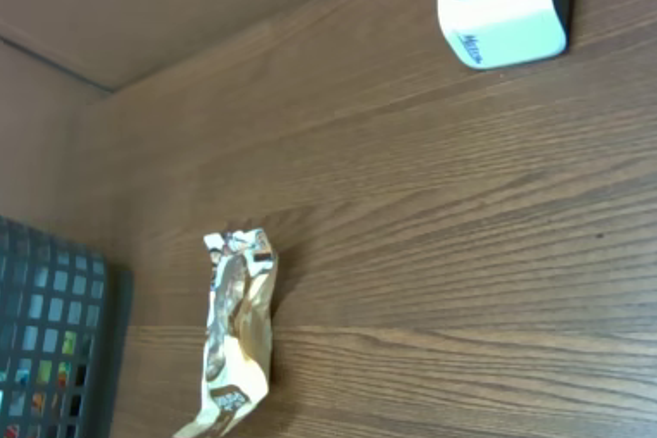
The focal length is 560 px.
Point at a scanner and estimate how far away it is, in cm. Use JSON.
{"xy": [502, 26], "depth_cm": 40.4}
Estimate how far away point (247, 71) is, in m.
0.675
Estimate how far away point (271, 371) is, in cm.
54.9
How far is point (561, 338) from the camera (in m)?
0.382
